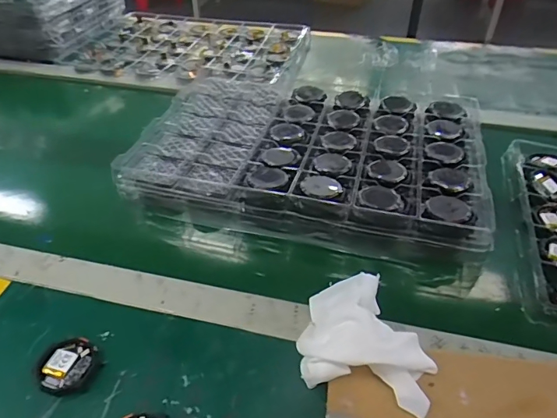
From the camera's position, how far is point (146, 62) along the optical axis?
2.832ft

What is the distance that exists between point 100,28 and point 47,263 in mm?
725

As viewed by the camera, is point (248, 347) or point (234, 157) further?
point (234, 157)

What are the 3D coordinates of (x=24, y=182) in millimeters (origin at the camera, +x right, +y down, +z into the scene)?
(-644, -68, 1122)

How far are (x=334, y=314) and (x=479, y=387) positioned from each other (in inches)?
5.07

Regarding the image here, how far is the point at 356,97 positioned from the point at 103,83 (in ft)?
1.596

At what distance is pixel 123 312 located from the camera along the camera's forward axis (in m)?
0.428

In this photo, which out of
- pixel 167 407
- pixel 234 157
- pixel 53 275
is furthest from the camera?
pixel 234 157

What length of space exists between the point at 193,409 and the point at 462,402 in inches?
8.44

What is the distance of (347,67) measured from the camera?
86.5 cm

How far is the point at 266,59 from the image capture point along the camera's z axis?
87.1cm

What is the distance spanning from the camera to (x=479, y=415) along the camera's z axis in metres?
0.340

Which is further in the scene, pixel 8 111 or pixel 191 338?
pixel 8 111

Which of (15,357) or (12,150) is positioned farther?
(12,150)

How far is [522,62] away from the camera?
3.048ft

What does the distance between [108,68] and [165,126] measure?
302 millimetres

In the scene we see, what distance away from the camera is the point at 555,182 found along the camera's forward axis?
554 mm

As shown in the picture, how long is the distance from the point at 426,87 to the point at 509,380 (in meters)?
0.576

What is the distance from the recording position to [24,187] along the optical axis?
1129 millimetres

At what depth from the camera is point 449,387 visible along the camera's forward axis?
1.166ft

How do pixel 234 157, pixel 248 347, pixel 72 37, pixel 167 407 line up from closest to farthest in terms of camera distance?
pixel 167 407, pixel 248 347, pixel 234 157, pixel 72 37

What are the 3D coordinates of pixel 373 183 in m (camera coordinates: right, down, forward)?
(0.112, -0.030, 0.520)

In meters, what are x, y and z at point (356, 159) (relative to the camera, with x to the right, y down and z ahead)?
(0.098, -0.063, 0.558)
